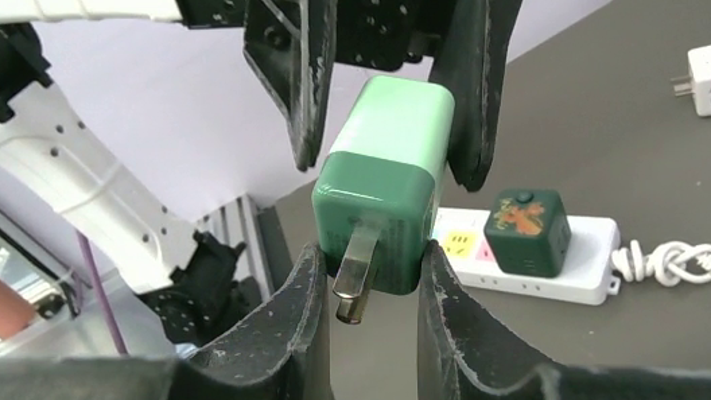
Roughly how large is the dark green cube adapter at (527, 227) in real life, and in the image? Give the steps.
Physical size ≈ 7.4 cm
Endpoints: (527, 190), (527, 275)
Apparent size = 275 − 190 = 85 px
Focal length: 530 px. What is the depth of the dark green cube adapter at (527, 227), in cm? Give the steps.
Depth = focal length × physical size ÷ apparent size = 530 × 7.4 ÷ 85 = 46.1 cm
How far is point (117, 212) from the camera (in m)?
0.445
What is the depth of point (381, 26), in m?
0.198
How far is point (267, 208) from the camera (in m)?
0.807
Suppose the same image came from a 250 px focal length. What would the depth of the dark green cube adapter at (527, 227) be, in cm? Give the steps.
Depth = focal length × physical size ÷ apparent size = 250 × 7.4 ÷ 85 = 21.8 cm
